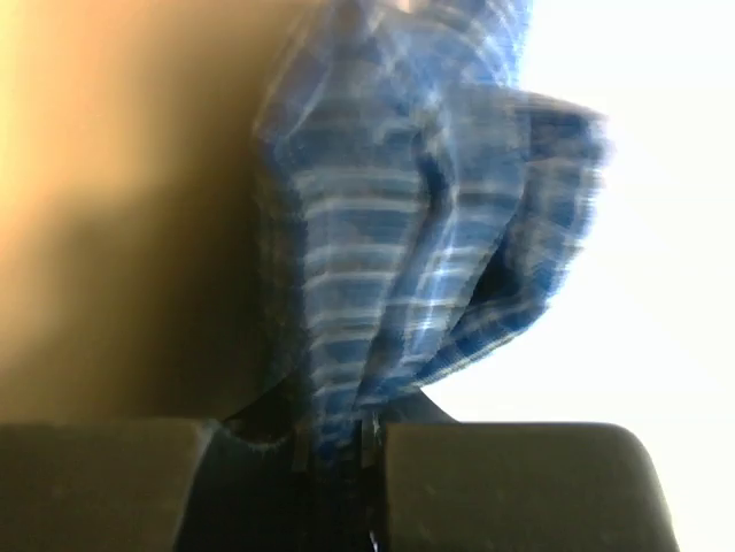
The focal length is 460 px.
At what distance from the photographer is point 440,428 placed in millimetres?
36

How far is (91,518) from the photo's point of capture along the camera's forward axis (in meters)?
0.031

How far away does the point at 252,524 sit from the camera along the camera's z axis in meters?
0.043

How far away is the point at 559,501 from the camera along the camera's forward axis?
3.2 cm

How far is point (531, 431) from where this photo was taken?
0.035m

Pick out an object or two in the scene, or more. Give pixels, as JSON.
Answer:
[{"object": "blurred checked cloth", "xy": [402, 265]}]

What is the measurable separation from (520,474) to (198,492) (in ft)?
0.076

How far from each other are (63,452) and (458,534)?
3.0 centimetres

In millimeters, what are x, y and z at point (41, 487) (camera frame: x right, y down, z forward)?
(-24, 16, 32)

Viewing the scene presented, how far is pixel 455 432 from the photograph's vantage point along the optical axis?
0.116 feet

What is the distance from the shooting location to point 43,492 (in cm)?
3.2

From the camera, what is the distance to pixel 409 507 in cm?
3.2

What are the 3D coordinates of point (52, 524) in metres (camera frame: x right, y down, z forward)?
(-0.022, 0.017, 0.031)
